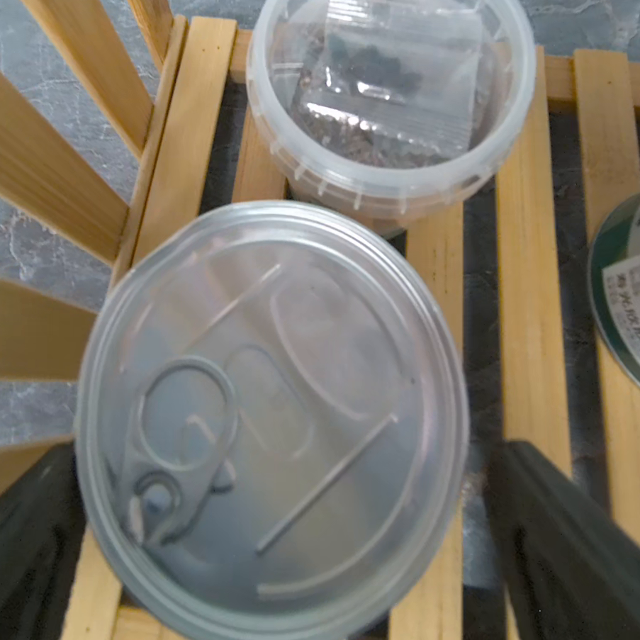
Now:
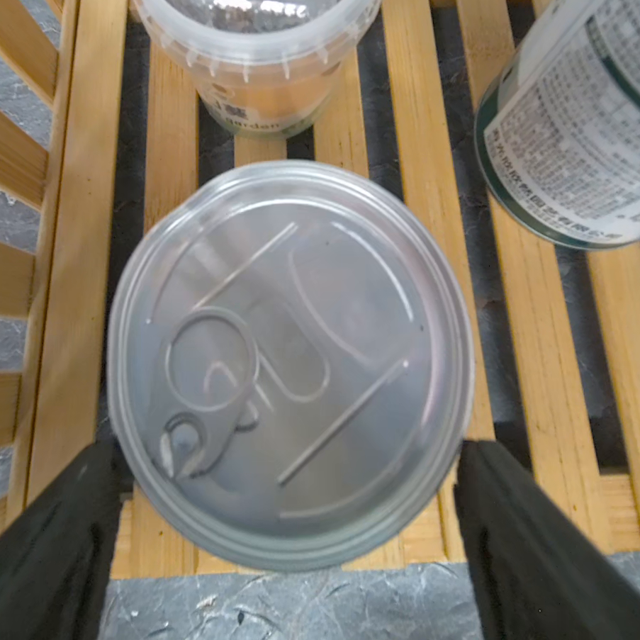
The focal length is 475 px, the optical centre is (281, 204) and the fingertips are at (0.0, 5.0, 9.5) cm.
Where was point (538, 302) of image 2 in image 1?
out of view
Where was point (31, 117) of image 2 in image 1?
[115, 160]
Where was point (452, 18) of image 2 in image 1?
[569, 127]
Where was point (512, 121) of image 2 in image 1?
out of view
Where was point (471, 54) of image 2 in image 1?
[591, 174]
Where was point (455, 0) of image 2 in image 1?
[576, 110]
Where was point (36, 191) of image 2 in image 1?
[111, 248]
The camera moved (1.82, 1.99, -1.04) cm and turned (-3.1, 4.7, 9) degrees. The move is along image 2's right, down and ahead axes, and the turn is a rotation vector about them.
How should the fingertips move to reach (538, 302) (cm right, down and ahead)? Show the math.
In image 1: out of view, so can't triangulate
Depth ≈ 16.2 cm
Right of the camera ≈ 8.8 cm
Down from the camera ≈ 3.1 cm
From the fingertips = (right, down, depth) - fingertips = (8.8, 3.1, 16.2) - (0.0, 5.0, 9.5) = (8.8, -1.9, 6.7) cm
If I closed now, would that point be between the fingertips? no
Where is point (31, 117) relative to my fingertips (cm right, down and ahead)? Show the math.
In image 1: (115, 160)
Lens distortion: small
Without the rotation = (115, 160) rotated by (3.1, -4.7, -9) degrees = (62, 163)
Disparity in y = 163 - 117 = 46 px
Pixels from centre = 163 - 204 = -41 px
Depth = (focal length × move down - pixels from centre × move ahead) / disparity = (475 × 1.99 - (-41) × (-1.04)) / 46 = (945.25 - 42.64) / 46 = 902.61 / 46 = 19.6 cm
Right of the camera ≈ -10.3 cm
Down from the camera ≈ -3.4 cm
From the fingertips = (right, down, depth) - fingertips = (-10.3, -3.4, 19.6) - (0.0, 5.0, 9.5) = (-10.3, -8.4, 10.1) cm
If I closed now, would that point be between the fingertips? no
